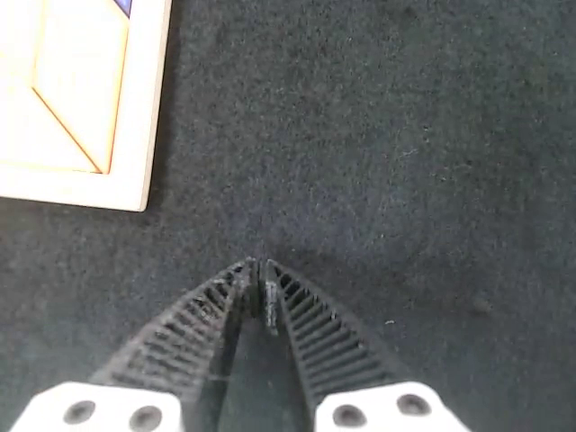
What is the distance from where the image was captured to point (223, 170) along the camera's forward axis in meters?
0.139

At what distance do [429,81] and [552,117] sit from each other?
49mm

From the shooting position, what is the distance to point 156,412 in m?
0.073

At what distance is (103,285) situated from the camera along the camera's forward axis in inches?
5.23

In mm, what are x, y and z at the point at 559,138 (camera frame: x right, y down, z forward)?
(104, -27, 153)

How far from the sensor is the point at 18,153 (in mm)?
129

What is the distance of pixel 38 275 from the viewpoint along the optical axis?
131 millimetres

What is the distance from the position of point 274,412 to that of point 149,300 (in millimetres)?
56

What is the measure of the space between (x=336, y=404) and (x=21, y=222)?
0.113 m

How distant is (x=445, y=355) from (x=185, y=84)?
0.130 meters

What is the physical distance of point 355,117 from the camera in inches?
5.72

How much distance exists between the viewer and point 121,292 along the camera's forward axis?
0.438 ft

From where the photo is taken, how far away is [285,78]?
14.3cm

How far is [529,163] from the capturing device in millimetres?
152

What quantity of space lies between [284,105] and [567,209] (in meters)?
0.112

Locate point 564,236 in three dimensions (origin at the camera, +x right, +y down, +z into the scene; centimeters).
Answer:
(10.4, 1.0, 15.2)

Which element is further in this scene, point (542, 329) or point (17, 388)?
point (542, 329)

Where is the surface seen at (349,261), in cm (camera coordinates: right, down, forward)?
(2.3, 1.8, 14.2)

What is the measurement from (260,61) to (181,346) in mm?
98
